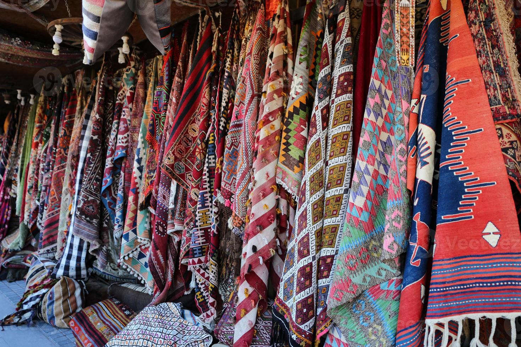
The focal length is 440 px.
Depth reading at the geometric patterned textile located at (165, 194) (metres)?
The camera's distance to the geometric patterned textile located at (165, 194) comes out to 2.67 m.

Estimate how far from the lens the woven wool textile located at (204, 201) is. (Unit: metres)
Along the camera's viewing axis, the woven wool textile located at (204, 201) is 2.45 m out.

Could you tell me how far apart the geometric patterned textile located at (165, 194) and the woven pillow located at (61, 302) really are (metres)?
As the crow flies, the geometric patterned textile located at (165, 194) to the woven pillow located at (61, 302) is 1.18 m.

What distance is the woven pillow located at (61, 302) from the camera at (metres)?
The camera's distance to the woven pillow located at (61, 302) comes out to 3.05 m.

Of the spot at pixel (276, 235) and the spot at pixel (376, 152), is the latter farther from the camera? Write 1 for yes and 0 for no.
0

